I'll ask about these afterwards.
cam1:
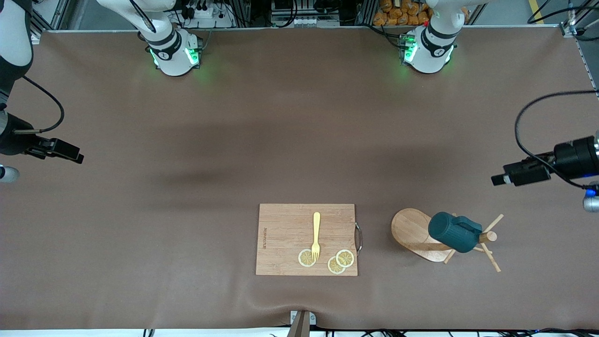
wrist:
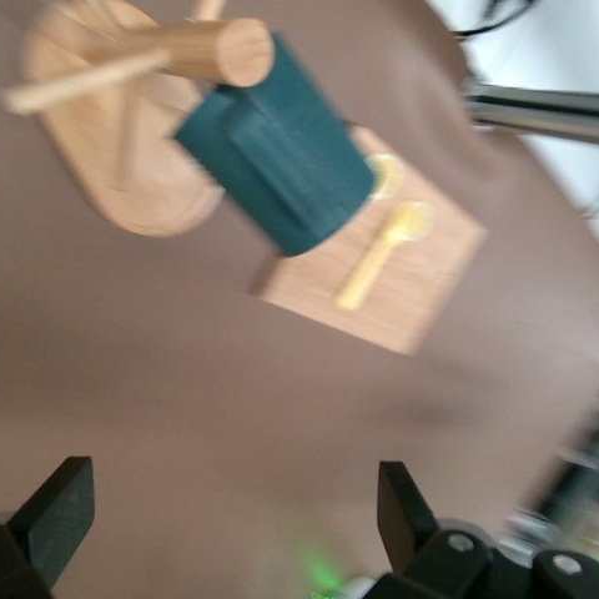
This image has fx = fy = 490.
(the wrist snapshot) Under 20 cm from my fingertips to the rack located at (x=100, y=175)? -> No.
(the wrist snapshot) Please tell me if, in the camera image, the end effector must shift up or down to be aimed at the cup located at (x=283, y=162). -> up
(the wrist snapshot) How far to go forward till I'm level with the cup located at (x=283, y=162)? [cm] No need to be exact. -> 8
